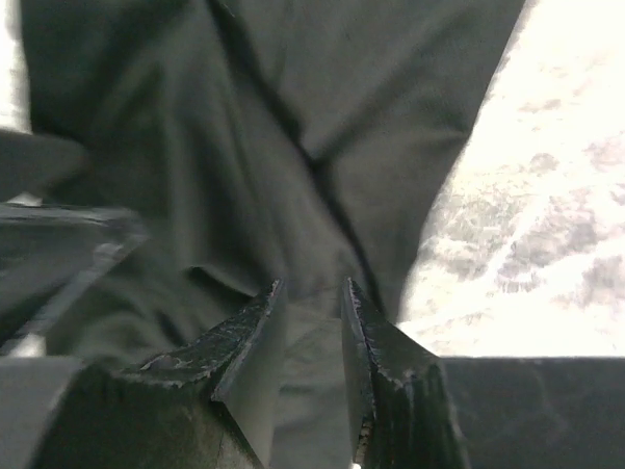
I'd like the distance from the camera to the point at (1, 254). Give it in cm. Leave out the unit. 13.3
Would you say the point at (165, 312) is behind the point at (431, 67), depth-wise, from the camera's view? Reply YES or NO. YES
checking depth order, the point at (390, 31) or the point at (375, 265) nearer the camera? point at (390, 31)
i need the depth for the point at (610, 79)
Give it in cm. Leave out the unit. 14.8
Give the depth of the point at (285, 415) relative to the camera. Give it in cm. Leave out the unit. 24.4
